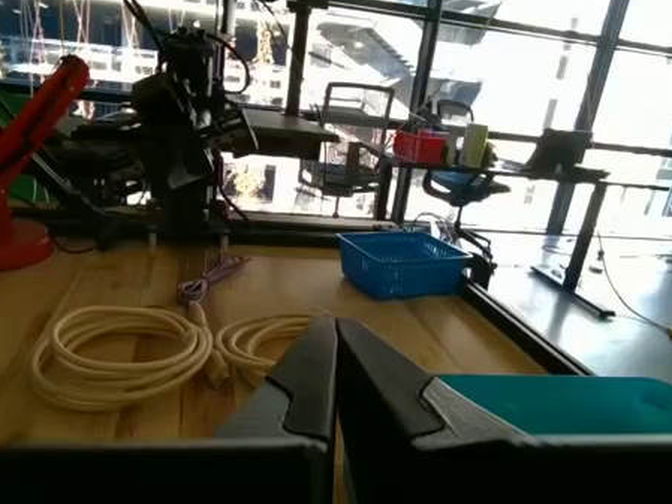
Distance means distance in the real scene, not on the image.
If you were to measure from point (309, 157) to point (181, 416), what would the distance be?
2.755 feet

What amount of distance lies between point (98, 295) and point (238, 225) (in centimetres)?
29.5

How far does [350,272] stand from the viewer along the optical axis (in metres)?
0.67

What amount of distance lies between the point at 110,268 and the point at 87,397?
0.29m

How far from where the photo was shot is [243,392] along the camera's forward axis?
399 millimetres

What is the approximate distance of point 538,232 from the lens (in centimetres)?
389.8

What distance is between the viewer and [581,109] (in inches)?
154.85

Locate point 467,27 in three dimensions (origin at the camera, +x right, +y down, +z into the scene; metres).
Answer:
(0.940, -1.621, 3.579)

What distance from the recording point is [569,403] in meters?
0.36

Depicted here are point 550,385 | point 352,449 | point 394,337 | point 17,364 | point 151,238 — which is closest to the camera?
point 352,449

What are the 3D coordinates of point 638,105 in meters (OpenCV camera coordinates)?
(2.368, -1.157, 4.017)

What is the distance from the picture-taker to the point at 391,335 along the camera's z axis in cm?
54.1

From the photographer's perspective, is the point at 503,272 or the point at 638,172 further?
the point at 638,172

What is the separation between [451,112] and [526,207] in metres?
0.98

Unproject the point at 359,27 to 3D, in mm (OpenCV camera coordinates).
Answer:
(161, -1587, 3442)

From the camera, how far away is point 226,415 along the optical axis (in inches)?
14.58

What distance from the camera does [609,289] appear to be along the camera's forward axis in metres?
3.37

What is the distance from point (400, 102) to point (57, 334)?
11.569ft

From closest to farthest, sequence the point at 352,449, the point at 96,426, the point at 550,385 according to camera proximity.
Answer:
the point at 352,449 < the point at 96,426 < the point at 550,385

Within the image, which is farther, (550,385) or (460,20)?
(460,20)

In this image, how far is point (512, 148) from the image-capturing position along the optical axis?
383.0 centimetres

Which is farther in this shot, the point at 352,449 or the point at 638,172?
the point at 638,172

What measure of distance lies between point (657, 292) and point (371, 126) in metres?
2.23
